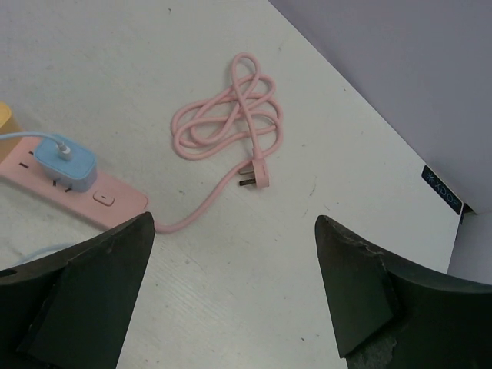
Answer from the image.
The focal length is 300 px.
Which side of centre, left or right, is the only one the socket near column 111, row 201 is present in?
Left.
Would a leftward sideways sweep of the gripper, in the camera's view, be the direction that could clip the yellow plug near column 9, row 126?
Yes.
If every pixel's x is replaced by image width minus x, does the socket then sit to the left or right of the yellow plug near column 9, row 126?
Left.
